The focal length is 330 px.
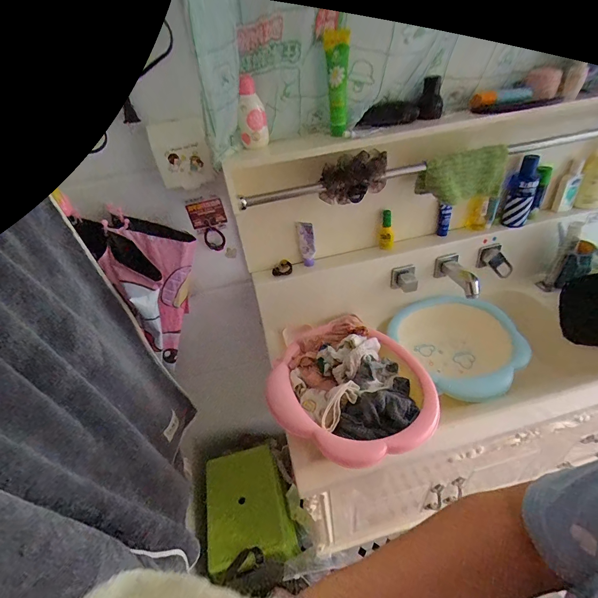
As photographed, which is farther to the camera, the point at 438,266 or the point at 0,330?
the point at 438,266

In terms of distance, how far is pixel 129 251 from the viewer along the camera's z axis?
22.13 inches

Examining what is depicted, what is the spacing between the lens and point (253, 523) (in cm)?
103.3

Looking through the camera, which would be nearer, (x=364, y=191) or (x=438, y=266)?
(x=364, y=191)

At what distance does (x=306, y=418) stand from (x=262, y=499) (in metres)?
0.73

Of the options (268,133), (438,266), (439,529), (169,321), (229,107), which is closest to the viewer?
(439,529)

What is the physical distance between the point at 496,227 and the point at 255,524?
112.3 centimetres

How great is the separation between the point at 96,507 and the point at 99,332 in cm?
25.0

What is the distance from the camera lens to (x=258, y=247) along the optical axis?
75.9cm

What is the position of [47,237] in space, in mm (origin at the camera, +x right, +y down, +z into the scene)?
(-355, -87, 461)

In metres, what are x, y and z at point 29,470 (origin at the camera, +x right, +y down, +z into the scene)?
(-0.269, 0.171, 0.325)

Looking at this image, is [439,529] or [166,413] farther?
[166,413]

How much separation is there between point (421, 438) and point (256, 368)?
27.32 inches

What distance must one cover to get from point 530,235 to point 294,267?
604mm

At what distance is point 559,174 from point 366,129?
56.2cm

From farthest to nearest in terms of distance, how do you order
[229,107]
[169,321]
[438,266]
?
[438,266] > [169,321] > [229,107]

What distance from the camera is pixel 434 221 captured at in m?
0.82

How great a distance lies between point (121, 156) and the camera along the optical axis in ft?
1.99

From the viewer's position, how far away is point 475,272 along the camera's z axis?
0.87 m

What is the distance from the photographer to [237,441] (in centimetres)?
119.5

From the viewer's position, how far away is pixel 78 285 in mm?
510

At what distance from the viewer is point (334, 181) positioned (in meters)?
0.64

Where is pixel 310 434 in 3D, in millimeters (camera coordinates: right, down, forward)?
(18, 214, 515)
